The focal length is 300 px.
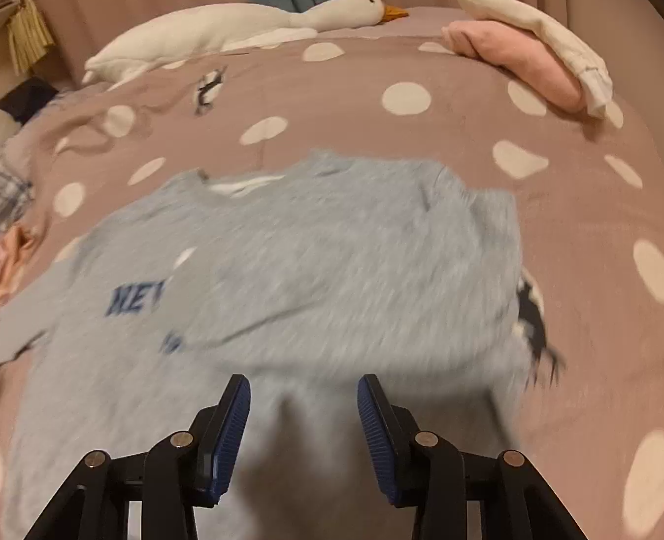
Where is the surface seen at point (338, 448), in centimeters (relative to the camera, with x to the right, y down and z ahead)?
(0.4, 8.4, 12.8)

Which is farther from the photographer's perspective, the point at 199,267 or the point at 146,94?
the point at 146,94

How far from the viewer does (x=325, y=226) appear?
224mm

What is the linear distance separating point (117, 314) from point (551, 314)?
13.01 inches

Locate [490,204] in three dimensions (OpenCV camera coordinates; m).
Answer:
(0.104, -0.045, 0.179)

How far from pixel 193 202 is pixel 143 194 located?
5.04 inches

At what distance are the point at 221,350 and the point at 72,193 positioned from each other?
0.515 m

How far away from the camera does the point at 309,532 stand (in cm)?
10.3

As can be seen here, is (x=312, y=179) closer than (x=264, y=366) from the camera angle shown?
No

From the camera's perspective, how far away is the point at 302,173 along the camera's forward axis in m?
0.280

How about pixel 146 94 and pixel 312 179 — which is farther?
pixel 146 94

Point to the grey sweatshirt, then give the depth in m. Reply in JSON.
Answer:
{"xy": [287, 271], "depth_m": 0.189}

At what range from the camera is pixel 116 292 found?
0.228 m

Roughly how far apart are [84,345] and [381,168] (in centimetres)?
30.8

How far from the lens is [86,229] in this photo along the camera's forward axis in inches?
13.22

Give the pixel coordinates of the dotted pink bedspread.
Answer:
[578, 222]

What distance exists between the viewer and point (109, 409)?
0.505ft

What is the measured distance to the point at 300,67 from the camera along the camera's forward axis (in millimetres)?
397

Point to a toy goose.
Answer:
[228, 30]

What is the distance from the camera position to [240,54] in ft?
1.443
